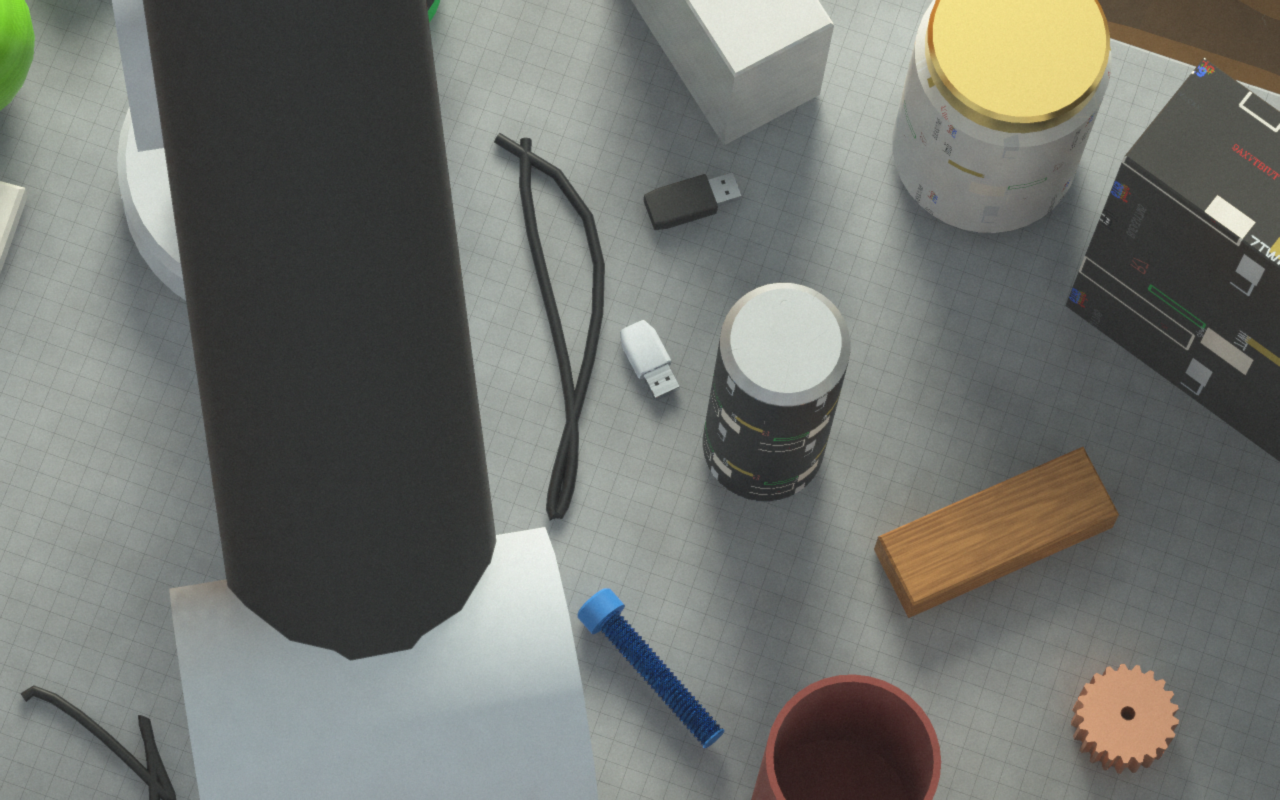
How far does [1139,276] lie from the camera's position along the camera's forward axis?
1.744m

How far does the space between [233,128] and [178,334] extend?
0.660 metres

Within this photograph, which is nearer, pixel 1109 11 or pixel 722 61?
pixel 722 61

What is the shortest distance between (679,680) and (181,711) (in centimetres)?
21.1

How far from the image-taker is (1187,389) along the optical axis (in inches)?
71.07

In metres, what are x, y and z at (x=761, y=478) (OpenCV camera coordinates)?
(0.052, 0.033, 1.752)

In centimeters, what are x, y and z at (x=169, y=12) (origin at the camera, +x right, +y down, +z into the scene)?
(-13.1, -10.8, 115.2)

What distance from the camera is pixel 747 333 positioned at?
166.8 centimetres

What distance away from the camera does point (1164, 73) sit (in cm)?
186.1

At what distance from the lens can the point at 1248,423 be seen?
1.791 m

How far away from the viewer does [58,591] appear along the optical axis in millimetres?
1760

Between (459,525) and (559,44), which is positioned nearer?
(459,525)

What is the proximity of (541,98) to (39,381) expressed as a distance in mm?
256

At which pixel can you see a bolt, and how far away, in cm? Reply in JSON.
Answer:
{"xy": [648, 664], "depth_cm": 174.4}

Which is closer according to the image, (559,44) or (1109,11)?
(559,44)

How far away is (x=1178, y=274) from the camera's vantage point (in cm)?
171.6

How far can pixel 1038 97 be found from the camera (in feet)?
5.642

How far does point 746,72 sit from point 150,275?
0.276 m
